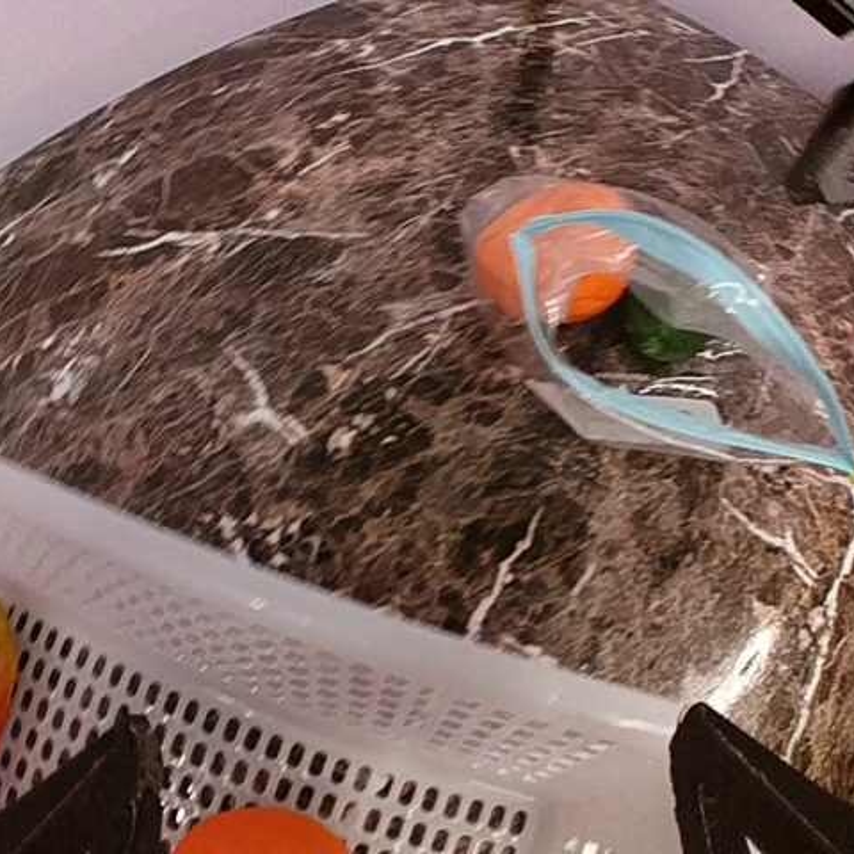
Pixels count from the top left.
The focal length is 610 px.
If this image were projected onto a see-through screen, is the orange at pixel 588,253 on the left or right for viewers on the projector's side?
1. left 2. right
2
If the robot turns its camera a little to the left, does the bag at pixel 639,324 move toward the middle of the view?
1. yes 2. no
2
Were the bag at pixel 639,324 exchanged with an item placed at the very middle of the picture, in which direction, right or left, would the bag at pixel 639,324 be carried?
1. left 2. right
1
